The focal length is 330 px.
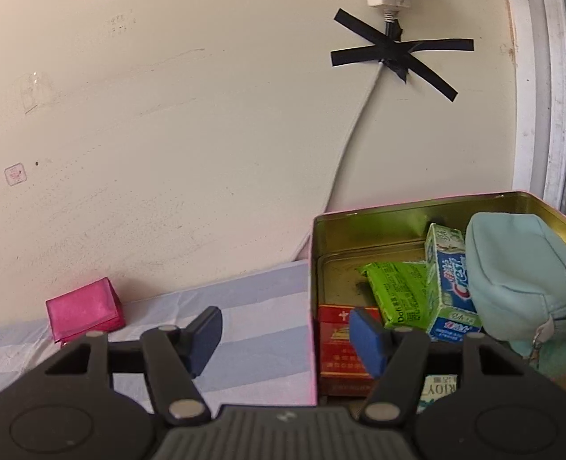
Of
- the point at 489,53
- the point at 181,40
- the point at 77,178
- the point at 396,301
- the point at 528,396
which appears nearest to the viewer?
the point at 528,396

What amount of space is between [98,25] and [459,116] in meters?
0.484

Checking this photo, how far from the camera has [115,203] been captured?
0.360 metres

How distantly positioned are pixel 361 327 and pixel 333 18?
35.4 centimetres

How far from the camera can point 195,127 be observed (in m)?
0.349

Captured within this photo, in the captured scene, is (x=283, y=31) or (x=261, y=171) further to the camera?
(x=261, y=171)

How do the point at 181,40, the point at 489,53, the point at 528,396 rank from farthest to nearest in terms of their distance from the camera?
the point at 489,53 → the point at 181,40 → the point at 528,396

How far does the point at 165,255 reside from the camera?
402mm

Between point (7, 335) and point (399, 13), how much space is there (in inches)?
28.18

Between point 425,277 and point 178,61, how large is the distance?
0.348m

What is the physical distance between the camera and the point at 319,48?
1.120ft

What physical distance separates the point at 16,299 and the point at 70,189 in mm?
211

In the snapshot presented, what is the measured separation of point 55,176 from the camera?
32.7cm

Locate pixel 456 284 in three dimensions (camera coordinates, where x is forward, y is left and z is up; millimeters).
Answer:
(240, -140, -43)

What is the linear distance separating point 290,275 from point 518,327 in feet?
0.936

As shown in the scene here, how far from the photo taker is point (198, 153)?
362 mm

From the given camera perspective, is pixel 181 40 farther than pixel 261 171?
No

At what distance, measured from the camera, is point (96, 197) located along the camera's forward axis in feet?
1.153

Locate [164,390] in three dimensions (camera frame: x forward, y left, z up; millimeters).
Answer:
(66, 27, -36)

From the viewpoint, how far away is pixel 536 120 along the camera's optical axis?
401mm

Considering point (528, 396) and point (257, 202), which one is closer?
point (528, 396)

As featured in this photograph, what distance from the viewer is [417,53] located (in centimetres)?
36.5

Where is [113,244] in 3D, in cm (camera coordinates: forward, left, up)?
(38.0, 21.4, -1.8)
